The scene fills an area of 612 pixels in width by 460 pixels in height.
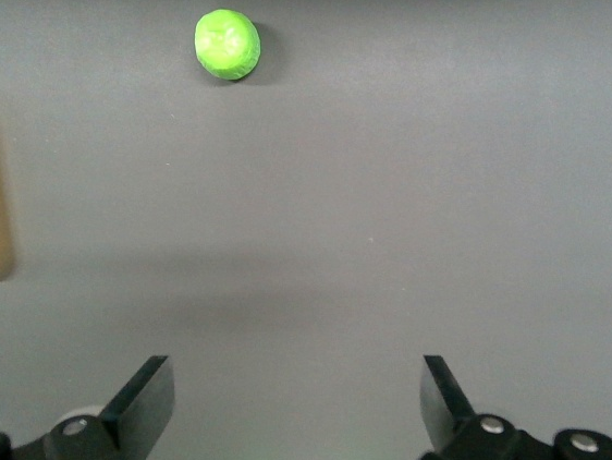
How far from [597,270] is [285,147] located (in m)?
0.466

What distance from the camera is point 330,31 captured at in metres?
0.517

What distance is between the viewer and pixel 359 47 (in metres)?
0.520

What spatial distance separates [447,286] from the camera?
1.936 ft

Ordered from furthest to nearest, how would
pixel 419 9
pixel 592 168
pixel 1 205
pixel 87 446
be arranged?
pixel 1 205
pixel 592 168
pixel 419 9
pixel 87 446

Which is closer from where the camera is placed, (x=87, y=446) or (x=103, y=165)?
(x=87, y=446)

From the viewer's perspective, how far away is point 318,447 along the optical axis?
0.660 meters

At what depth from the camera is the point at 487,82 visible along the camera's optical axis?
0.525 metres

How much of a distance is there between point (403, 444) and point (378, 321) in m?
0.213

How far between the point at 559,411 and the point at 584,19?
0.554m

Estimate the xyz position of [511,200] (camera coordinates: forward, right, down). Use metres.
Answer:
(0.558, 0.277, -0.040)

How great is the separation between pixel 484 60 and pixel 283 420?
0.582m

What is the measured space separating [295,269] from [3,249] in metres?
0.413

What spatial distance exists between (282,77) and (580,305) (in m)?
0.523

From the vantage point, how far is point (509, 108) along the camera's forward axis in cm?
53.1

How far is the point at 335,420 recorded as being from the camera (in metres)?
0.647

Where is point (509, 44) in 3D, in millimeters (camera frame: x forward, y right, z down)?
(513, 254, -233)

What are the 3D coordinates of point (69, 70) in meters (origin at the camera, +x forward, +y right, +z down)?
(0.539, -0.304, -0.205)

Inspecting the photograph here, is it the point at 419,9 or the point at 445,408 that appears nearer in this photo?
the point at 445,408

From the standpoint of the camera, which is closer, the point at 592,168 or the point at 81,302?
the point at 592,168

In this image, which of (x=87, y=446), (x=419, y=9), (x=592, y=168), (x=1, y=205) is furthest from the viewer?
(x=1, y=205)

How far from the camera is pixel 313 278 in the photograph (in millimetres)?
594

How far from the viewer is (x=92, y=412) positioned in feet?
2.136
